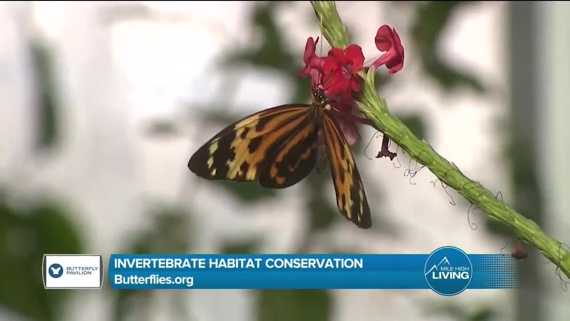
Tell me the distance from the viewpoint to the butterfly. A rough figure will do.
201 mm.

